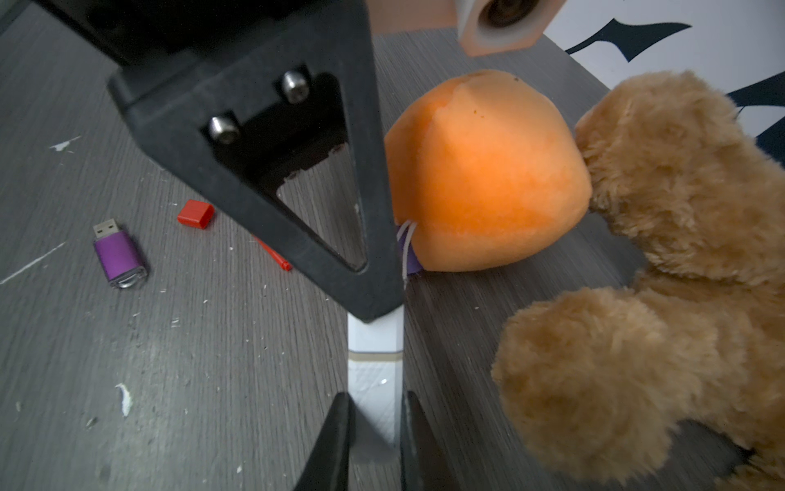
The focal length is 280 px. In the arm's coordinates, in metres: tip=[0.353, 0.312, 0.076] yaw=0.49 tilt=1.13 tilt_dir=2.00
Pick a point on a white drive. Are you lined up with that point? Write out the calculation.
White drive: pixel (373, 356)
Spot straight below the gripper: (380, 404)
Error right in the picture: about -0.004 m
Error up in the picture: about 0.010 m
Picture right, in the arm's axes = (cos(yaw), sin(yaw)) = (cos(0.49), sin(0.49)) = (0.882, 0.471)
Picture up, in the arm's axes = (-sin(yaw), cos(yaw)) = (-0.471, 0.882)
Move = error right * picture right + error up * picture up = -0.004 * (0.882, 0.471) + 0.010 * (-0.471, 0.882) = (-0.008, 0.007) m
Goal = tip + move = (0.353, 0.312) + (-0.008, 0.007) = (0.345, 0.319) m
Length of the move = sqrt((-0.008)^2 + 0.007^2) = 0.011 m
Lined up (within 0.02 m)? 0.011 < 0.02, so yes
